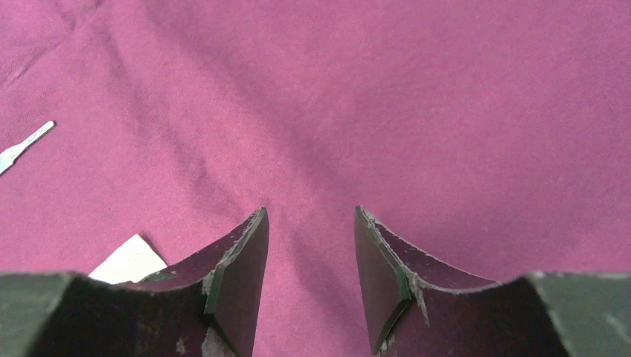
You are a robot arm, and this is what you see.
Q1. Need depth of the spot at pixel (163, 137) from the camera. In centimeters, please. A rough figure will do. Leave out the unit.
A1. 20

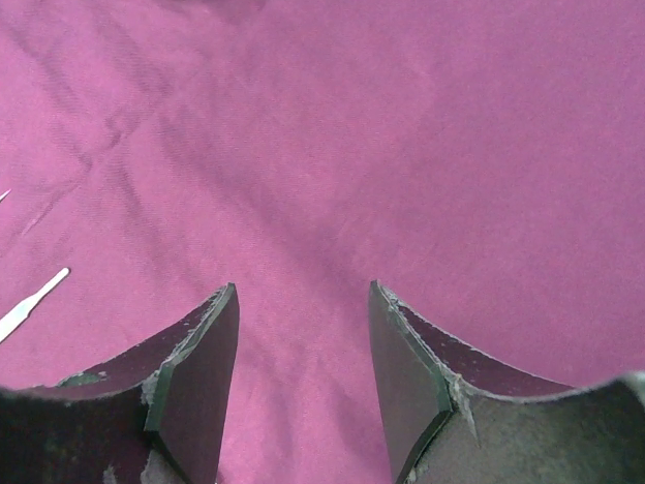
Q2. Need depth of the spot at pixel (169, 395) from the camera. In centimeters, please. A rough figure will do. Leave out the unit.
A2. 7

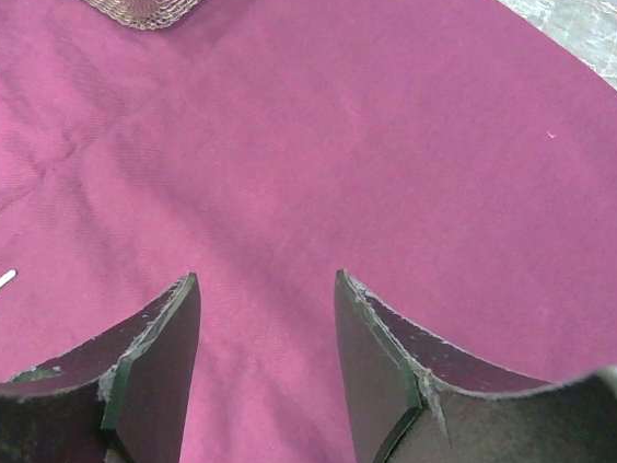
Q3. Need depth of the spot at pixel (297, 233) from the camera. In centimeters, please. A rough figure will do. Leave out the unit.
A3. 29

